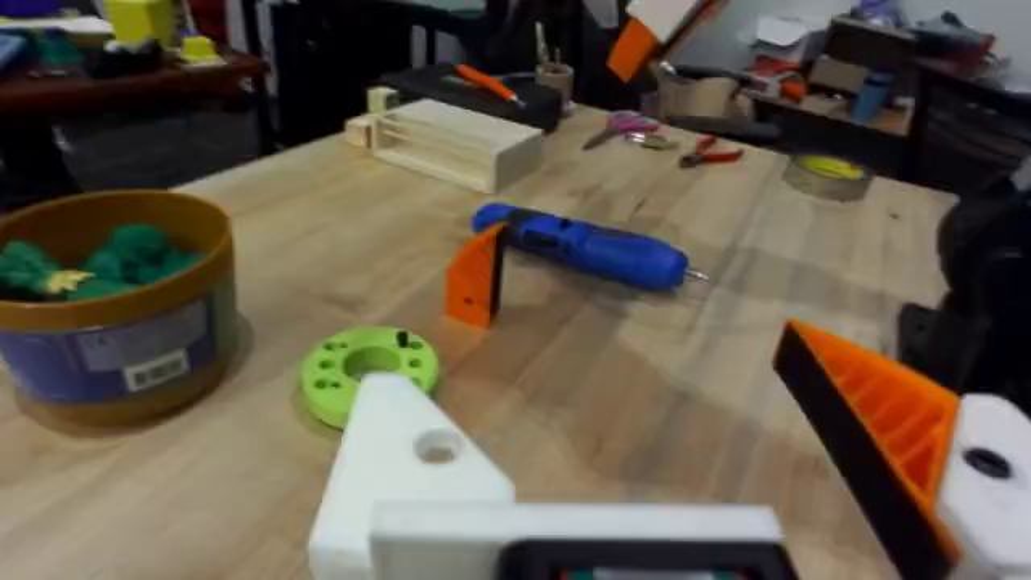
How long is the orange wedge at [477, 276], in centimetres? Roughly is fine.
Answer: 8cm.
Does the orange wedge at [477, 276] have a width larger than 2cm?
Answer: Yep.
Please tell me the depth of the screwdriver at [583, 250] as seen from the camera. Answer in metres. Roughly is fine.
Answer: About 0.53m from the camera.
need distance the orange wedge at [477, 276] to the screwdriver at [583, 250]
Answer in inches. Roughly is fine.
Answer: 5in or so.
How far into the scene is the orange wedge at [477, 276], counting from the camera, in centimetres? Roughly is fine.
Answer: Maybe 44cm.
